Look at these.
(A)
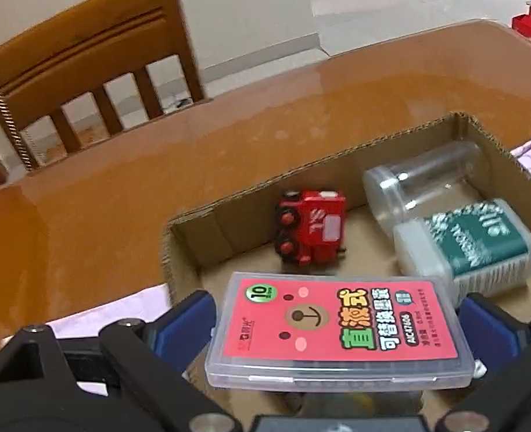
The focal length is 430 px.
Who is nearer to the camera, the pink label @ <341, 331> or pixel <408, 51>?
the pink label @ <341, 331>
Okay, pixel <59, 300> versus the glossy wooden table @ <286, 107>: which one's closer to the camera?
pixel <59, 300>
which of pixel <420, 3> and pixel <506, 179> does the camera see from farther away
pixel <420, 3>
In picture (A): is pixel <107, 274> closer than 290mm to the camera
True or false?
false
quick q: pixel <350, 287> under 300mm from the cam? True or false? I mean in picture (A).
true
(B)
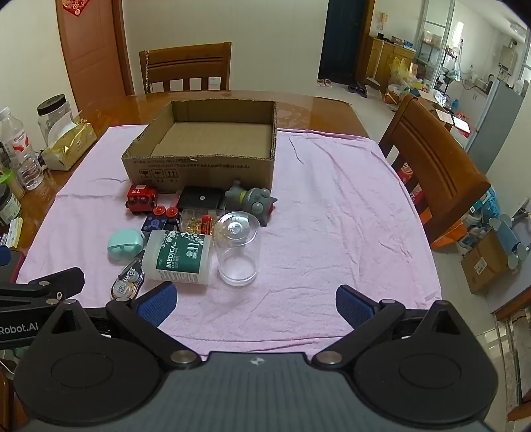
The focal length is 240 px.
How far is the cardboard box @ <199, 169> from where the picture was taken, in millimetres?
367mm
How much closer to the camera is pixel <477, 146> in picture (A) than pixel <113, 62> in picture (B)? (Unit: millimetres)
1257mm
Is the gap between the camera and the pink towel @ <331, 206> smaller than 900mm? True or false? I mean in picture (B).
true
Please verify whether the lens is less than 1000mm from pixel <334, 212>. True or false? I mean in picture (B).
true
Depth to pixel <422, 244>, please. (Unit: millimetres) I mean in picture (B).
357mm
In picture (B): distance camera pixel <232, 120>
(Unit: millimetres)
541mm
